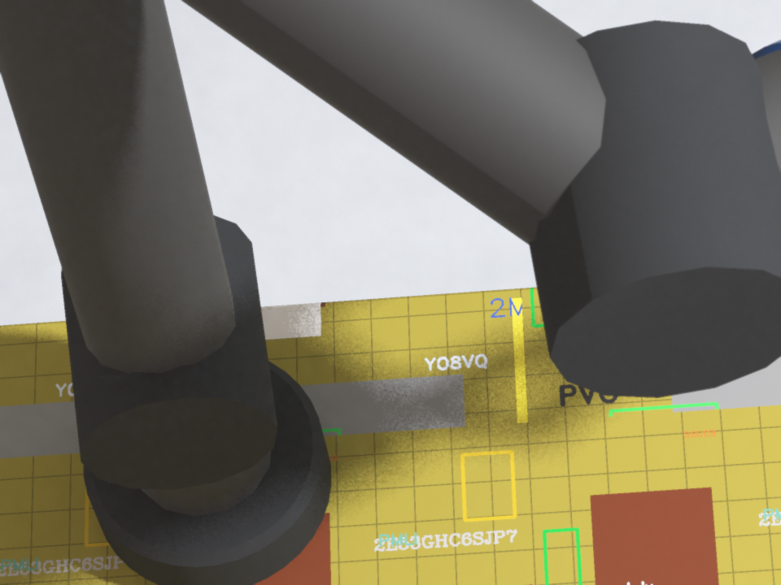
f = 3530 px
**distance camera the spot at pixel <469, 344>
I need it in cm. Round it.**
148 cm

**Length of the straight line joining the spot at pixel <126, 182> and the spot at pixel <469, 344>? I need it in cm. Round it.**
32 cm

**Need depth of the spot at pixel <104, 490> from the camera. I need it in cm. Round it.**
143 cm

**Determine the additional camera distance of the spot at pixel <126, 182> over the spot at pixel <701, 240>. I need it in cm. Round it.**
22 cm

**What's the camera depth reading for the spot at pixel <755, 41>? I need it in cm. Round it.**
259 cm

